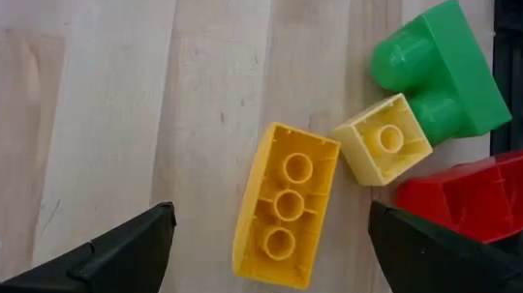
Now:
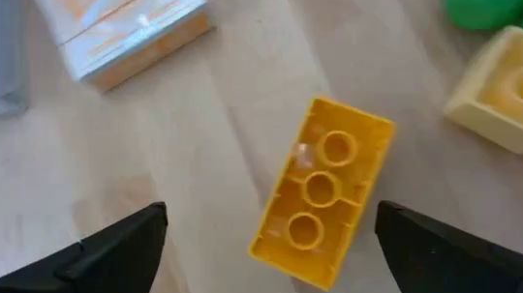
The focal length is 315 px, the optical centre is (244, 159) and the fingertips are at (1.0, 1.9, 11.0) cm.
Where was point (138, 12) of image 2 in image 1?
out of view
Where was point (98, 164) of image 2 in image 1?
out of view
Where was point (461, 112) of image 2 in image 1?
[344, 137]
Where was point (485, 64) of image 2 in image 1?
[373, 110]
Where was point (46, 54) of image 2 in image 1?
out of view
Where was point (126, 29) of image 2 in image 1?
out of view
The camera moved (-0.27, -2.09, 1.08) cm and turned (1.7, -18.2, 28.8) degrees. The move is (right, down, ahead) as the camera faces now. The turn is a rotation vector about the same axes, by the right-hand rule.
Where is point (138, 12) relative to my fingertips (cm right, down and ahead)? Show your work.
In image 1: out of view, so can't triangulate
Estimated depth: about 12.7 cm
Right of the camera = (x - centre x) * depth / focal length = (138 - 244) * 12.7 / 315 = -4.3 cm
Down from the camera = (y - centre y) * depth / focal length = (12 - 159) * 12.7 / 315 = -5.9 cm
Offset = (right, down, depth) - fingertips = (-4.3, -5.9, 12.7) - (1.0, 1.9, 11.0) = (-5.3, -7.8, 1.7) cm
Between the fingers? no
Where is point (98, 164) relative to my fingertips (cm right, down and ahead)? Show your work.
In image 1: out of view, so can't triangulate
Estimated depth: about 14.4 cm
Right of the camera = (x - centre x) * depth / focal length = (98 - 244) * 14.4 / 315 = -6.7 cm
Down from the camera = (y - centre y) * depth / focal length = (164 - 159) * 14.4 / 315 = 0.2 cm
Offset = (right, down, depth) - fingertips = (-6.7, 0.2, 14.4) - (1.0, 1.9, 11.0) = (-7.7, -1.7, 3.4) cm
Between the fingers? no
